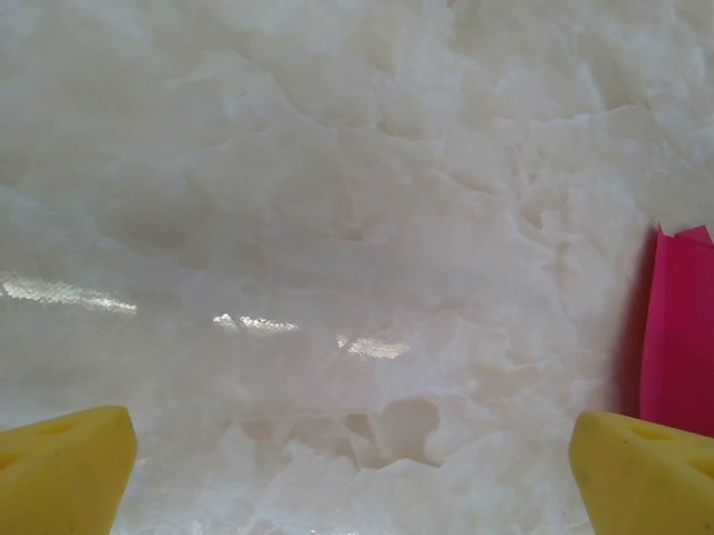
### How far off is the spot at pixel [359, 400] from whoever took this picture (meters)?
around 0.163 m

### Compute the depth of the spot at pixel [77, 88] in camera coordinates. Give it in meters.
around 0.133 m

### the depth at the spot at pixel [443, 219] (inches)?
around 7.0 in

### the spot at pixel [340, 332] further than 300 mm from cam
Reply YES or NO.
NO

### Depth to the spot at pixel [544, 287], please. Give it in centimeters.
around 19.5 cm

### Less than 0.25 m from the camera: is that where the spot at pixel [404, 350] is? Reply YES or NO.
YES

